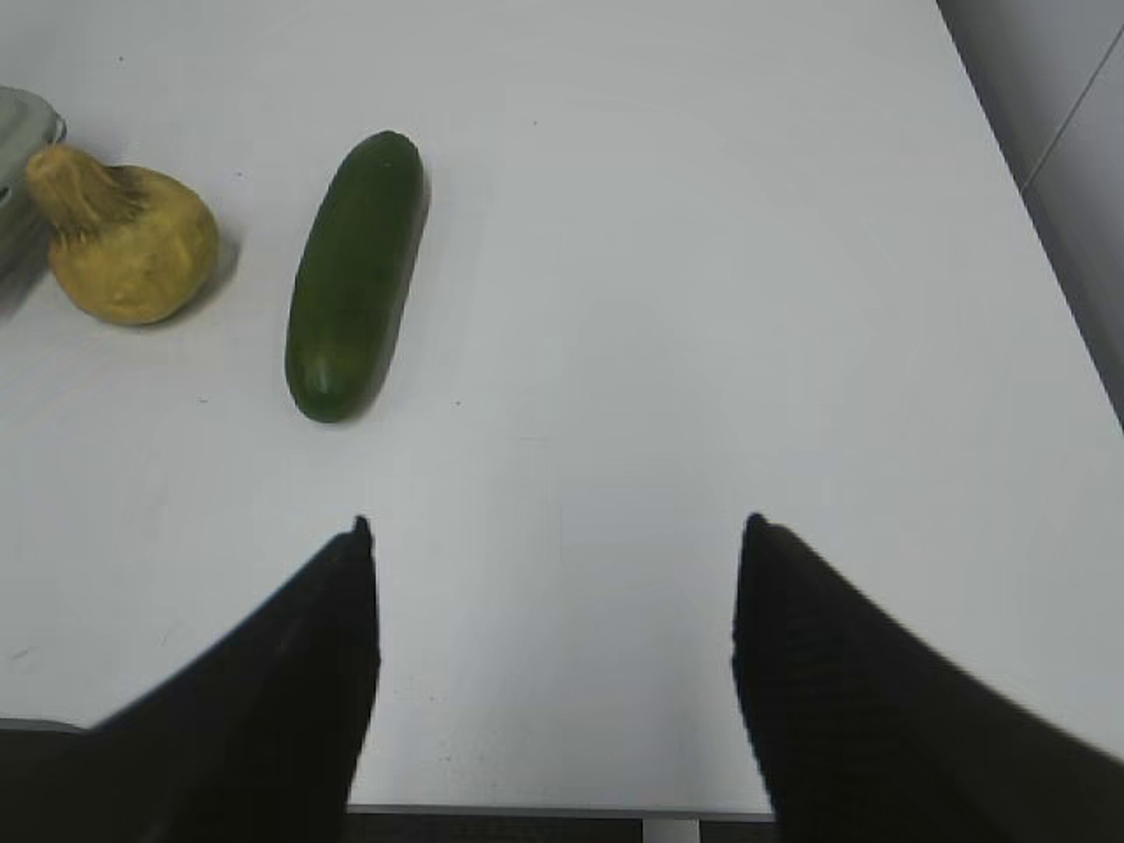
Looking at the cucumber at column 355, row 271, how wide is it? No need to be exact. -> 53 millimeters
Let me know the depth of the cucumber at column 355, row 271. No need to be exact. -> 400 millimeters
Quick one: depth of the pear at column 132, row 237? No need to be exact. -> 385 millimeters
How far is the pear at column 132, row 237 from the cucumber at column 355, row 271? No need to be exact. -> 96 millimeters
